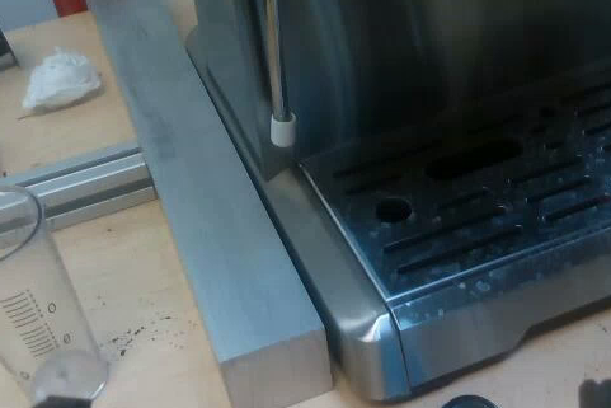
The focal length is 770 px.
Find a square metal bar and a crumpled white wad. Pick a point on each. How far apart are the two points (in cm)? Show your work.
Square metal bar: pixel (211, 224), depth ~ 40.6 cm
Crumpled white wad: pixel (61, 78), depth ~ 56.7 cm
Difference in the image plane ~ 17.4 cm
Depth difference = 56.7 - 40.6 = 16.1 cm
Total distance = sqrt(difference in the image plane**2 + depth difference**2) = sqrt(17.4**2 + 16.1**2) = 23.7 cm
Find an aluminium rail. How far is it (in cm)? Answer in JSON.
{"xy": [70, 186], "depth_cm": 47.6}
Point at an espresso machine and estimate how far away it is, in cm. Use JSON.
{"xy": [503, 97], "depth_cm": 44.6}
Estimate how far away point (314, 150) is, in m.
0.424
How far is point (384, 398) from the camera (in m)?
0.368
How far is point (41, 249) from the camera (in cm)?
32.7
